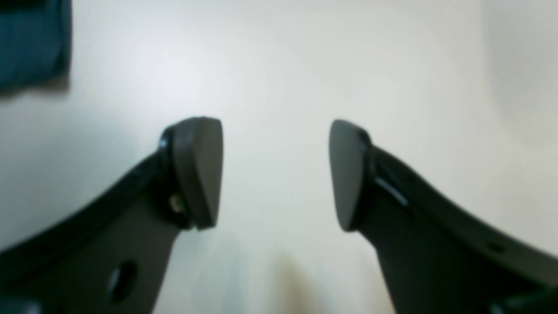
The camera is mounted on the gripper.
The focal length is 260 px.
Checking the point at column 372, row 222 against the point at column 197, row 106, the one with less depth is the point at column 372, row 222.
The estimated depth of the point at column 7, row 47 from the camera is 20.0 cm.
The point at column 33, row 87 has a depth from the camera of 19.6 cm.
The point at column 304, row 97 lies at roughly 21.4 cm from the camera.
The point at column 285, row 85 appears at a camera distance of 21.5 cm.
